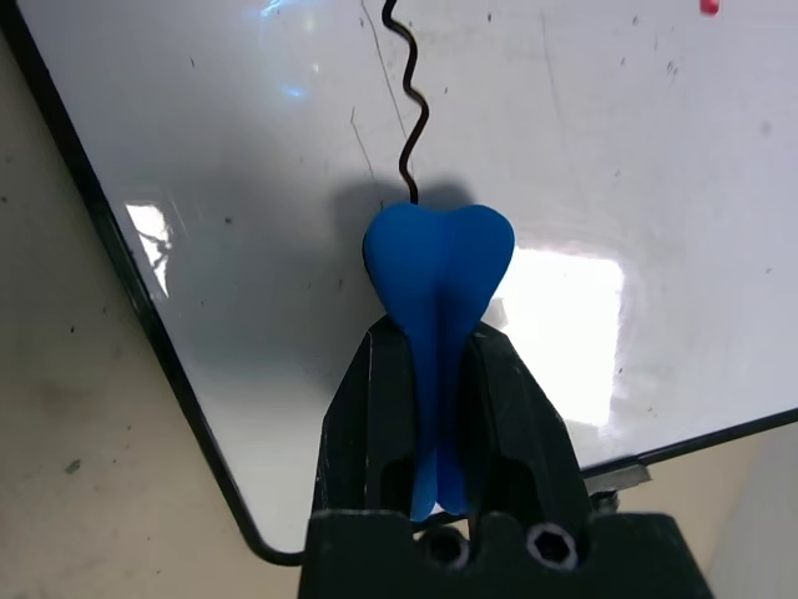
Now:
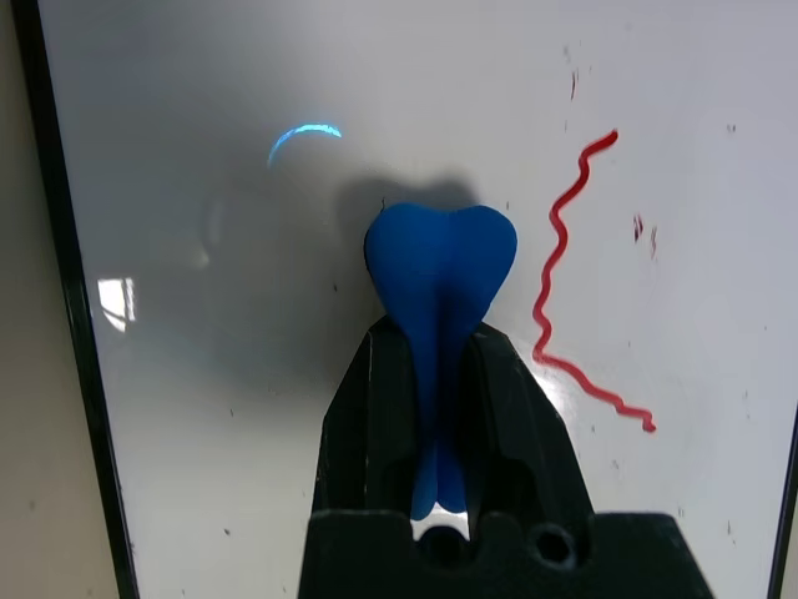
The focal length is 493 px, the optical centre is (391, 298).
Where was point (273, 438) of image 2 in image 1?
[239, 103]
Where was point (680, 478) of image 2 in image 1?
[747, 88]
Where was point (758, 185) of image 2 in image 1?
out of view
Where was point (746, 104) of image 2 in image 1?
out of view
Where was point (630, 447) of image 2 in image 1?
[676, 52]
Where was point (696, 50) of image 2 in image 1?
out of view
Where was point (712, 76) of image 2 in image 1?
out of view
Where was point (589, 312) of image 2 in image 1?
out of view
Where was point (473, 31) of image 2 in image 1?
out of view
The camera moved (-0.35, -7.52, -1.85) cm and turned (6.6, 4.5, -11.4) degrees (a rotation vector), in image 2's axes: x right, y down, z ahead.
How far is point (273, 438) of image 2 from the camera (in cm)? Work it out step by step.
In image 1: (239, 103)
Lens distortion: small
With the camera's turn undone = (239, 103) rotated by (-6.6, -4.5, 11.4) degrees = (239, 133)
Shift in y = 133 − 438 = -305 px
Pixels from centre = 133 − 298 = -165 px
Depth = (focal length × move down − pixels from centre × move ahead) / shift = (493 × (-7.52) − (-165) × (-1.85)) / (-305) = (-3707.36 − 305.25) / (-305) = -4012.61 / (-305) = 13.2 cm
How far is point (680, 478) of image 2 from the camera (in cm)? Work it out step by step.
In image 1: (747, 88)
Lens distortion: small
With the camera's turn undone = (747, 88) rotated by (-6.6, -4.5, 11.4) degrees = (707, 224)
Shift in y = 224 − 478 = -254 px
Pixels from centre = 224 − 298 = -74 px
Depth = (focal length × move down − pixels from centre × move ahead) / shift = (493 × (-7.52) − (-74) × (-1.85)) / (-254) = (-3707.36 − 136.9) / (-254) = -3844.26 / (-254) = 15.1 cm
